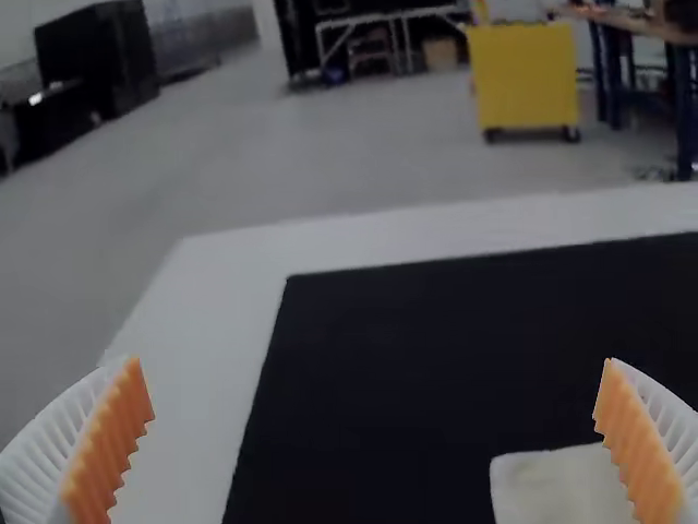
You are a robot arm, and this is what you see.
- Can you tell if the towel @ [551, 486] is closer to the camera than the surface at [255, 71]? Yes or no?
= yes
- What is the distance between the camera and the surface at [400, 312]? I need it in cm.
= 75.8
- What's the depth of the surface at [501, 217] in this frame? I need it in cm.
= 103.3
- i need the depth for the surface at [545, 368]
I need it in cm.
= 61.5
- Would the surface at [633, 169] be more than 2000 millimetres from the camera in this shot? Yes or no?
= yes
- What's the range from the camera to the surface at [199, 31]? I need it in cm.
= 906.2
